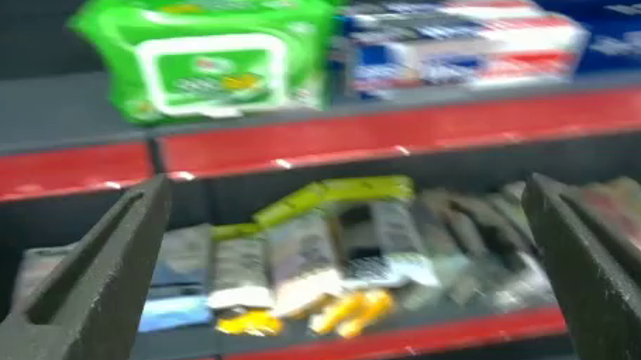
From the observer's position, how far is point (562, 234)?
0.11 meters

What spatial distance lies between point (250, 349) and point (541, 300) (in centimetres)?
47.0

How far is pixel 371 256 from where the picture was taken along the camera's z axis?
2.304 ft

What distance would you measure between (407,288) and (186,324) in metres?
0.35

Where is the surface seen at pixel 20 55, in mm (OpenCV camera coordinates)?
(-363, -150, 555)

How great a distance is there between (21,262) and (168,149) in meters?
0.57

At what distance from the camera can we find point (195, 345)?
0.70m

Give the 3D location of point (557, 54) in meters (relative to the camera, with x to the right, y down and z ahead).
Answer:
(0.230, -0.123, 0.469)

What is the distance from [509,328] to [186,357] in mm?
509

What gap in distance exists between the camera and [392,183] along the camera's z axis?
78.7 centimetres

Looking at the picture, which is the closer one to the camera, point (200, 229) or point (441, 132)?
point (441, 132)

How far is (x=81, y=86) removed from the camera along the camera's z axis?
1.616 feet

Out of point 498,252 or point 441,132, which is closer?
point 441,132

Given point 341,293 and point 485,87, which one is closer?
point 485,87

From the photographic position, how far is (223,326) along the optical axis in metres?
0.72

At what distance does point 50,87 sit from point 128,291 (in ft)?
1.59

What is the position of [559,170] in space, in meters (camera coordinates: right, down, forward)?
(0.450, -0.016, 0.894)

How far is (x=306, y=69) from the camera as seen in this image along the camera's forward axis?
407mm

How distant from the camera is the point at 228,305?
28.37 inches

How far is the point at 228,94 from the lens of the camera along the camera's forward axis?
0.41 m

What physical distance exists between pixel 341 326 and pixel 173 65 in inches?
18.94
